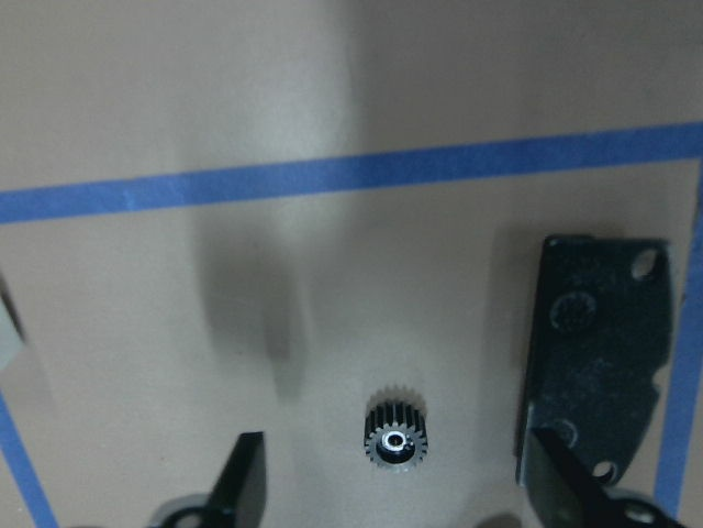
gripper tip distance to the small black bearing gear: 1.4 cm.
